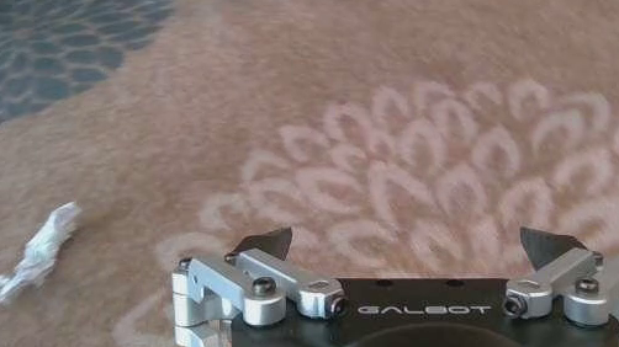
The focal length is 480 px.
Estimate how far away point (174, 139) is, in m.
0.437
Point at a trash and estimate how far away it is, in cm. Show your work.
Location: (38, 250)
Edges: (26, 244), (52, 266)
Apparent size = √((52 − 26)² + (266 − 244)²) = 34 px
True size ≈ 2.5 cm
Depth = focal length × true size ÷ apparent size = 480 × 2.5 ÷ 34 = 35.3 cm
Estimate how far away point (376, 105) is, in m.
0.446
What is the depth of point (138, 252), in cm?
35.2
